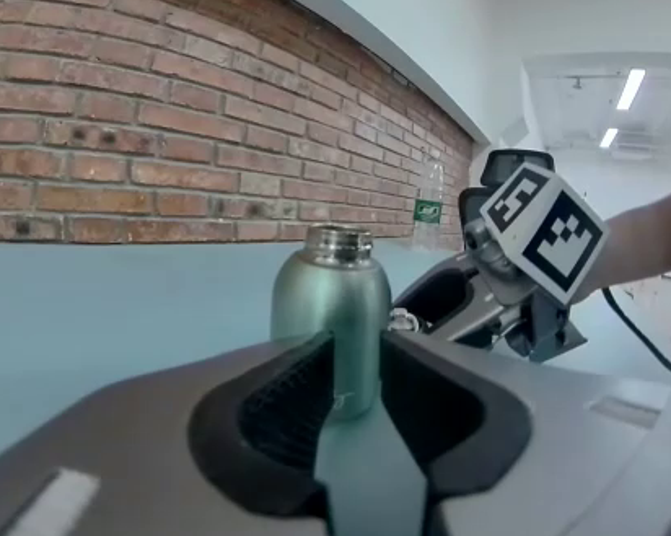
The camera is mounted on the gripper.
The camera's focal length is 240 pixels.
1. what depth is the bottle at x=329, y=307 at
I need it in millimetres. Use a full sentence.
Seen from the camera, the bottle at x=329, y=307 lies at a depth of 125 millimetres.
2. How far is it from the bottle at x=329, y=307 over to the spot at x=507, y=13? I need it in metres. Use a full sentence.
The distance from the bottle at x=329, y=307 to the spot at x=507, y=13 is 2.364 metres.
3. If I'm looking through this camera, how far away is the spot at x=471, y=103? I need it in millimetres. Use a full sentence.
From where the picture was taken, the spot at x=471, y=103 is about 964 millimetres away.
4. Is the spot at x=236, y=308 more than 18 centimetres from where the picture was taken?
Yes
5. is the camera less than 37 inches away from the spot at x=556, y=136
No
